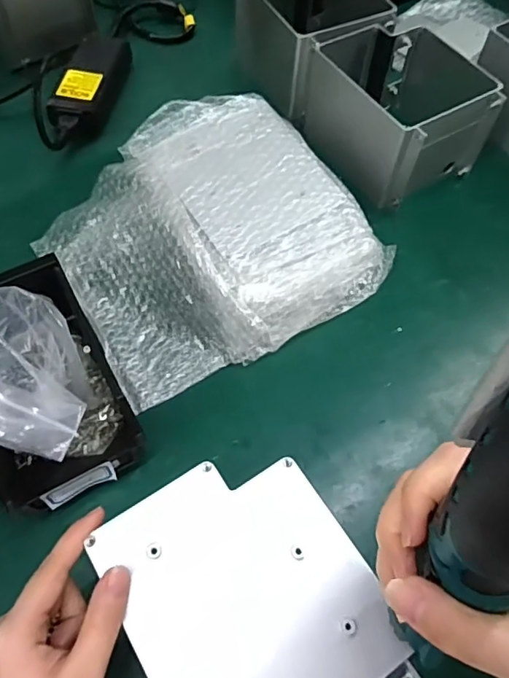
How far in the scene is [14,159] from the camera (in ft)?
1.880

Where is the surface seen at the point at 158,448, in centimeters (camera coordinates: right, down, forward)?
(-7.8, 8.9, 42.7)

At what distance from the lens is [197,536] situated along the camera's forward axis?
0.984 feet

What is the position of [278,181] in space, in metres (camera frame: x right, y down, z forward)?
(0.022, -0.141, 0.473)

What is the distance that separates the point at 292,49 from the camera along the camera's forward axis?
1.854ft

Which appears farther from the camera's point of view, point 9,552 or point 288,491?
point 9,552

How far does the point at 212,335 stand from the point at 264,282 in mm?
67

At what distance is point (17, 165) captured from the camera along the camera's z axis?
1.873 ft

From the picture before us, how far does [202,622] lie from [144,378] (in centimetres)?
21.9

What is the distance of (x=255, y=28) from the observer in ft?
1.988

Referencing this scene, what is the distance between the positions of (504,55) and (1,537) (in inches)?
26.15

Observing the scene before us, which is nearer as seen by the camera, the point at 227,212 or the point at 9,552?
the point at 9,552

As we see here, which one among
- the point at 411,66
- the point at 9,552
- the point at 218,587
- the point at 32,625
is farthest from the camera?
the point at 411,66

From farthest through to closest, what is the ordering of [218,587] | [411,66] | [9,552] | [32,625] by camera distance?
[411,66] → [9,552] → [218,587] → [32,625]

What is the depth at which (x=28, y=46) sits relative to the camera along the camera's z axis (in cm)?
61.7

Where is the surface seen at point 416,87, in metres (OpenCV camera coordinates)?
(0.185, -0.288, 0.602)

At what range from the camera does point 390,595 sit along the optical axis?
0.615 ft

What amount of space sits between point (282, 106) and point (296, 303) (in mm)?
302

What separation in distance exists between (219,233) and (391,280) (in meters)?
0.194

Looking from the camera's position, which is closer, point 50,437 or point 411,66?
point 50,437

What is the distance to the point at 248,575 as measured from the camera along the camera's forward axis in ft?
0.957

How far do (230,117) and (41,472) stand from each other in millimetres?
367

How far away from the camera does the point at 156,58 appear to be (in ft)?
2.208
